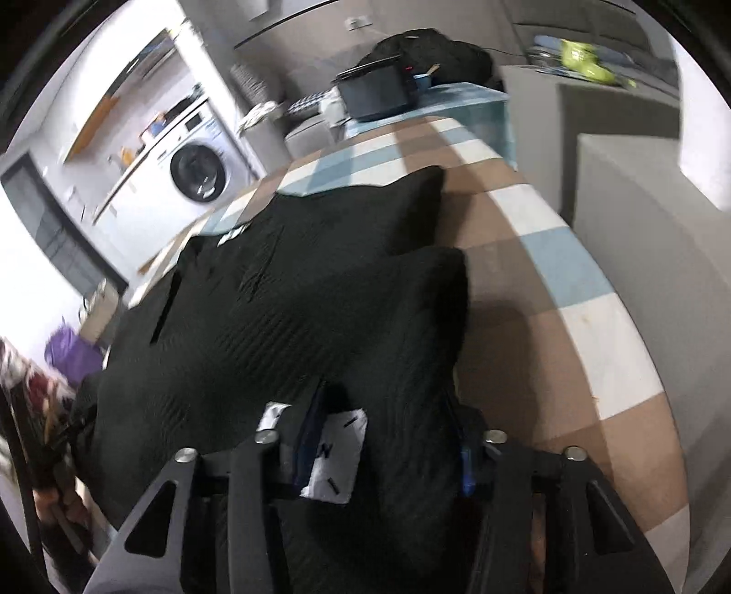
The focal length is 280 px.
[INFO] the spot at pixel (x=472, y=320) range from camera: 15 cm
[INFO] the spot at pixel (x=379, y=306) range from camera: 12 cm
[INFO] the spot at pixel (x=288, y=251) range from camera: 24 cm
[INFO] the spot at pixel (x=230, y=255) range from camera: 30 cm
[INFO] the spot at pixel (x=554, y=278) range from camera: 14 cm
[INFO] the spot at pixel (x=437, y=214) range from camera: 20 cm
